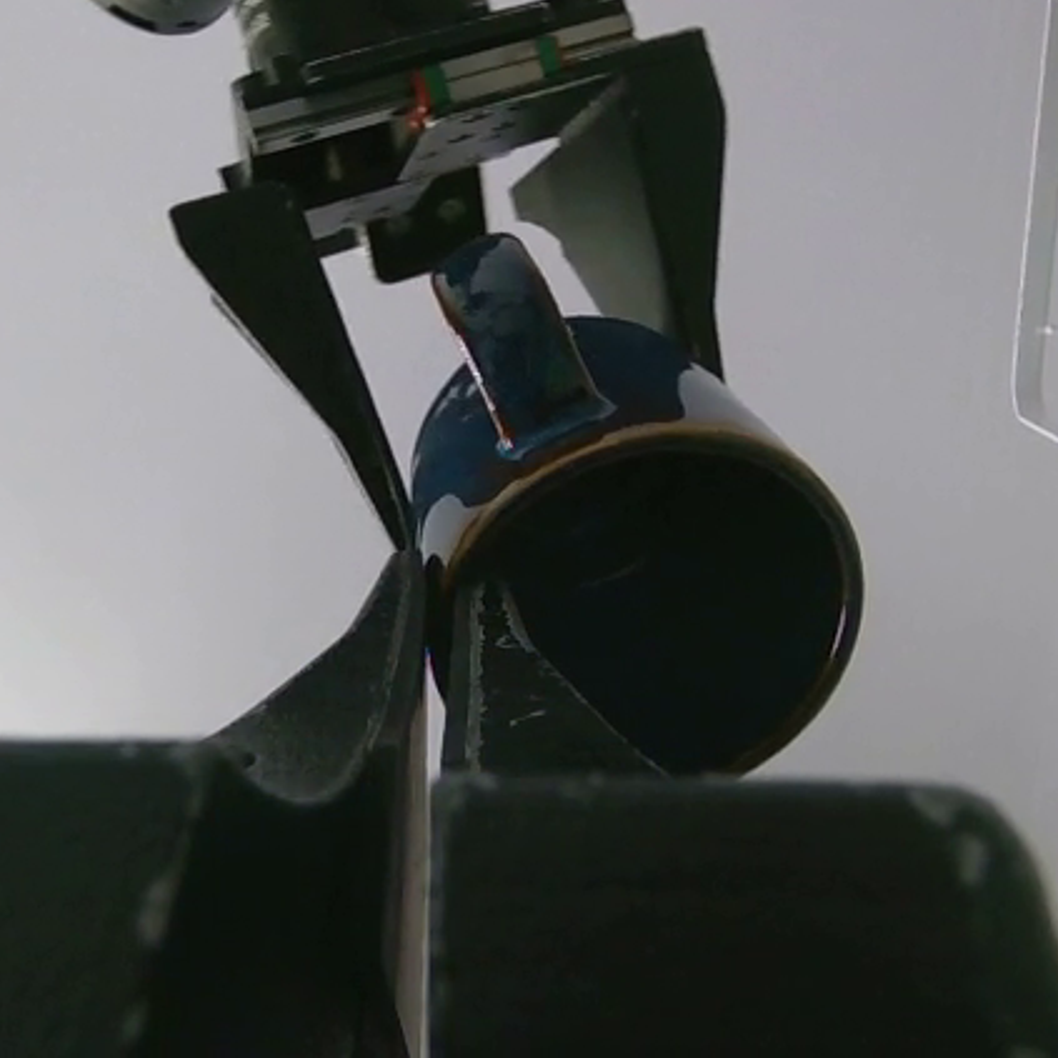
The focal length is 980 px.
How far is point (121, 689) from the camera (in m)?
0.687
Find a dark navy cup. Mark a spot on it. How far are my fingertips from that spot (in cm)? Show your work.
Where the fingertips would meet: at (457, 580), depth ≈ 14.9 cm
Dark navy cup: at (676, 559), depth ≈ 17.3 cm
Forward = object depth − fingertip depth = 17.3 − 14.9 = 2.4 cm
Right of the fingertips ≈ 3.8 cm
Down from the fingertips ≈ -0.1 cm
Total distance = √(forward² + right² + down²) = √(2.4² + 3.8² + (-0.1)²) = 4.5 cm
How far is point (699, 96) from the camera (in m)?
0.196
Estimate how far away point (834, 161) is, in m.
0.564
